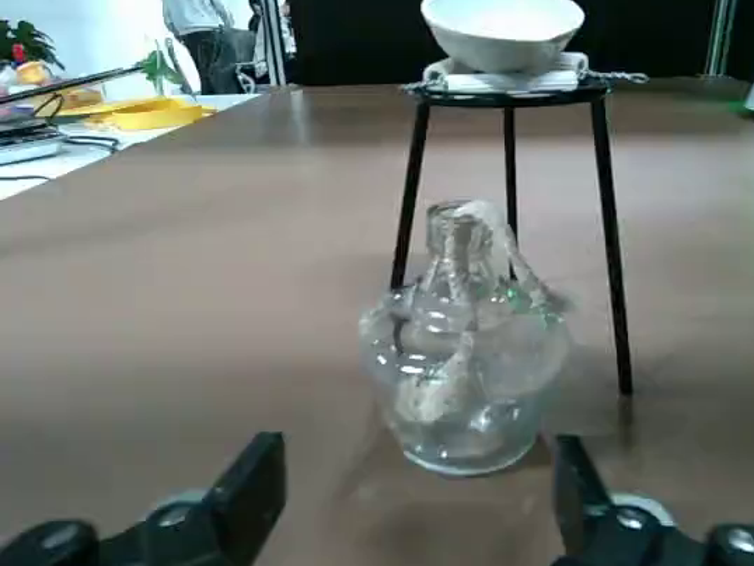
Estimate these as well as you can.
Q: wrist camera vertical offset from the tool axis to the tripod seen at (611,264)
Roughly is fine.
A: 45 millimeters up
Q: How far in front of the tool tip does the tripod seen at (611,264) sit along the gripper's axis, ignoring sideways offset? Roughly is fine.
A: 76 millimeters
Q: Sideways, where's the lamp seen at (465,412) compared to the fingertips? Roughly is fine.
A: 13 millimeters right
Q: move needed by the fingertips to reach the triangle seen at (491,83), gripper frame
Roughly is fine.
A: 22 millimeters right, 114 millimeters up, 64 millimeters forward
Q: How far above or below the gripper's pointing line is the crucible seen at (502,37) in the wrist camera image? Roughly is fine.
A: 130 millimeters up
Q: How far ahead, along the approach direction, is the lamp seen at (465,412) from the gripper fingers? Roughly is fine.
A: 32 millimeters
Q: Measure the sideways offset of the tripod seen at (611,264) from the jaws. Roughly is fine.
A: 73 millimeters right
